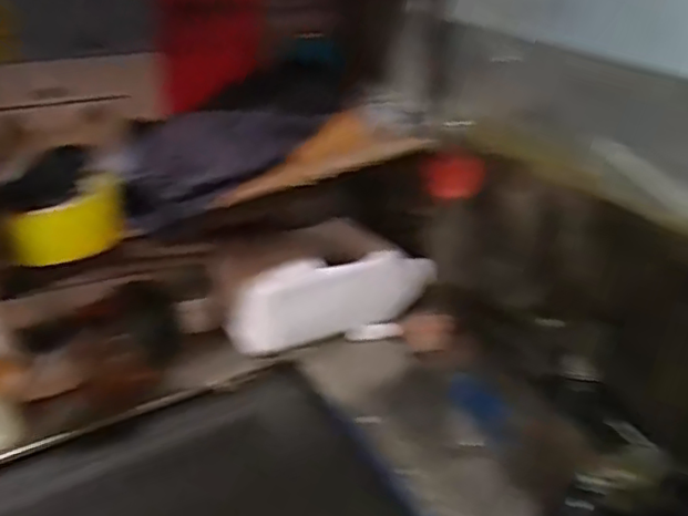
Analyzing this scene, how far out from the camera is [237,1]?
0.933 metres

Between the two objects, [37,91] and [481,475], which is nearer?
[481,475]

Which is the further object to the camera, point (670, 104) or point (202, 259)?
point (202, 259)

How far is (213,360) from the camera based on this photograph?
975 mm

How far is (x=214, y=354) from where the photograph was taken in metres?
0.984

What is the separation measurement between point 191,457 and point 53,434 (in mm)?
183

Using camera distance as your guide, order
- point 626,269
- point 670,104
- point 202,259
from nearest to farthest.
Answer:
point 670,104, point 626,269, point 202,259

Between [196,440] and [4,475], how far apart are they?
0.731 ft

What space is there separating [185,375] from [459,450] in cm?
38.7

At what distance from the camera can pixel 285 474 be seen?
827mm

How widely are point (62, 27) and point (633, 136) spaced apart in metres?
0.683

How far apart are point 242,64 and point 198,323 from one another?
38.4 cm

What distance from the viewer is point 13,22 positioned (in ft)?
2.628

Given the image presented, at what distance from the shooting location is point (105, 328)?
0.978 m

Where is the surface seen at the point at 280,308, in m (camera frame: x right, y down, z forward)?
(-0.085, 0.068, 0.922)

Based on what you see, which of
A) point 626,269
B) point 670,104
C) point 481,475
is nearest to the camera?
point 670,104

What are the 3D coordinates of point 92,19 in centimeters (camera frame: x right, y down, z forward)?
(-32.5, -30.9, 88.6)

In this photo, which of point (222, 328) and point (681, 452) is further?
point (222, 328)

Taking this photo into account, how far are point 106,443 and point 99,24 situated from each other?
0.539 m

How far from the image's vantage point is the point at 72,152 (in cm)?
77.3

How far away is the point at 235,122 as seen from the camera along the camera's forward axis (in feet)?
2.802

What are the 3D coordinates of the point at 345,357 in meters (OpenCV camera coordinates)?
(0.002, 0.141, 0.973)

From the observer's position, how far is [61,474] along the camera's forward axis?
81.0 centimetres
